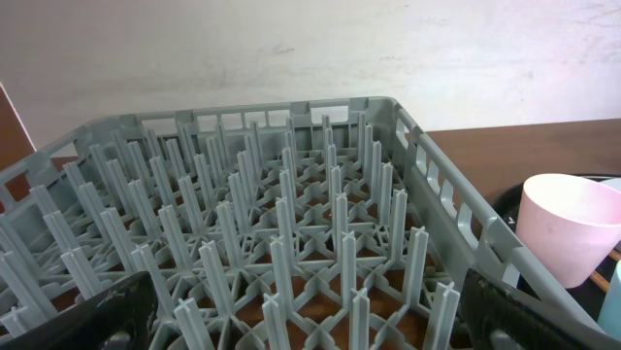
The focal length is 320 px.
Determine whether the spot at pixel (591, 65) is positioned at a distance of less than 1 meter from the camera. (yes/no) yes
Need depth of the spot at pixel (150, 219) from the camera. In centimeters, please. about 36.4 centimeters
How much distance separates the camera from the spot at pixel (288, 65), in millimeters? about 563 millimeters
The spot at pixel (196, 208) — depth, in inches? about 14.5 inches
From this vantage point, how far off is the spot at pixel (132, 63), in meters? about 0.557 meters
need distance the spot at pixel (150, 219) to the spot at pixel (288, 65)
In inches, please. about 13.7 inches
